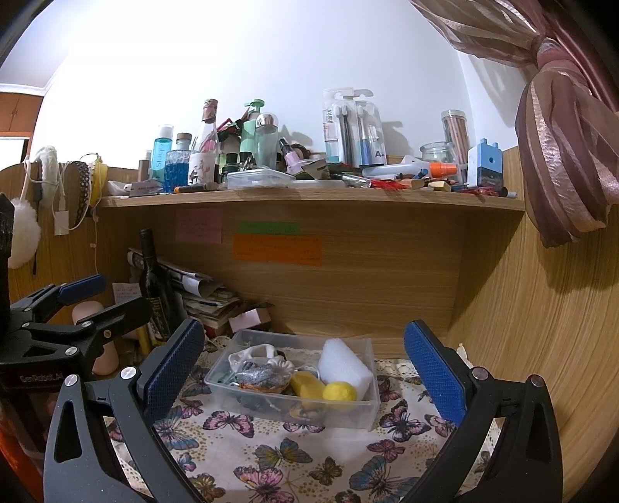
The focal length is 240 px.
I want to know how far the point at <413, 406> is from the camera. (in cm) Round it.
Approximately 31 cm.

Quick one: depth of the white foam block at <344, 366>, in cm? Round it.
Approximately 34 cm.

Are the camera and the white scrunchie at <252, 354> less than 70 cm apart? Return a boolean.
True

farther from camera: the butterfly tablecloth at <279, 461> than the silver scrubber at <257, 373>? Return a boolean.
False

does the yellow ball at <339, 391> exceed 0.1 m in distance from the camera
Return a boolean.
True

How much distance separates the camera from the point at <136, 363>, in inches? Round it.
Approximately 16 in.

